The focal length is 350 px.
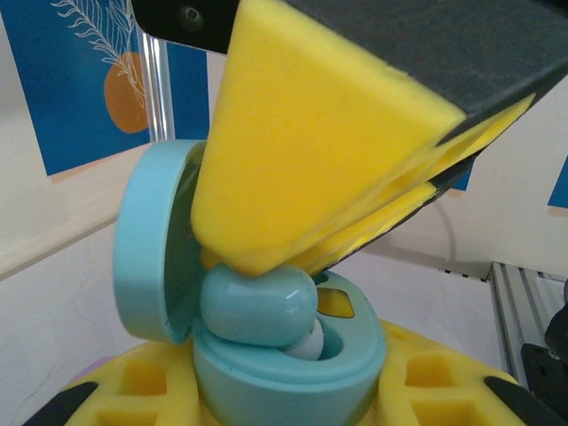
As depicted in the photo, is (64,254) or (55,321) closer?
(55,321)

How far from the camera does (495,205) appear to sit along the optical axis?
1.974ft

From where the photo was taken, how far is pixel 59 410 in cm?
5.8

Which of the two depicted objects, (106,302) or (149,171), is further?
(106,302)

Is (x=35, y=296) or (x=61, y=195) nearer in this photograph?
(x=35, y=296)

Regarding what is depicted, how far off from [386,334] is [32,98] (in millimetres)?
666

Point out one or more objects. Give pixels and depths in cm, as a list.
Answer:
- round lid [146,240]: 5.8 cm
- open charging case [355,355]: 6.6 cm

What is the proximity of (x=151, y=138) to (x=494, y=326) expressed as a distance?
0.761 metres

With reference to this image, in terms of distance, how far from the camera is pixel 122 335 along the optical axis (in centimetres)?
44.8

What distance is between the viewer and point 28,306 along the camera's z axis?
0.485 meters

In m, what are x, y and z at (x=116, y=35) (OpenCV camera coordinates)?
(-0.325, -0.339, 0.668)

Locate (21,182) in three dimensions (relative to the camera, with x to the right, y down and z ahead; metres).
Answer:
(-0.424, -0.046, 0.556)

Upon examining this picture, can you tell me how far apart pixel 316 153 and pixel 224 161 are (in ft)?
0.044

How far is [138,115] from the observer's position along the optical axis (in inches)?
29.89

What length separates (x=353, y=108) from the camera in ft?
0.143

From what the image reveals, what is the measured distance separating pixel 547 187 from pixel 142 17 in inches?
25.51

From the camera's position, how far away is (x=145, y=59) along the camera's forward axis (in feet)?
2.402

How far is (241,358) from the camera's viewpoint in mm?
62
